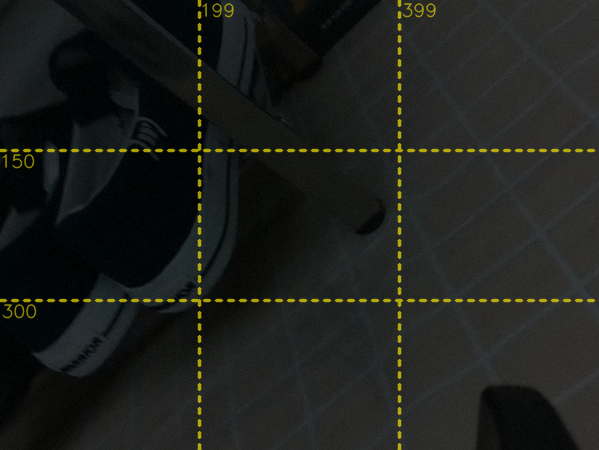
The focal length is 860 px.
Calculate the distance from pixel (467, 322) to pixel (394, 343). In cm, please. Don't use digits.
four centimetres
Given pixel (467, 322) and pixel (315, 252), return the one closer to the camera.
pixel (467, 322)
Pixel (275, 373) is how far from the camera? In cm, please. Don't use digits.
forty-six centimetres
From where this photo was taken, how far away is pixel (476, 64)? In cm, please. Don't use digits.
forty-nine centimetres
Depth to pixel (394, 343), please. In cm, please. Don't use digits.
forty centimetres
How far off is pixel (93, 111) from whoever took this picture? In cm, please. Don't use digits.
forty-six centimetres
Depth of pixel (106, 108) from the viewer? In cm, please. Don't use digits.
forty-six centimetres
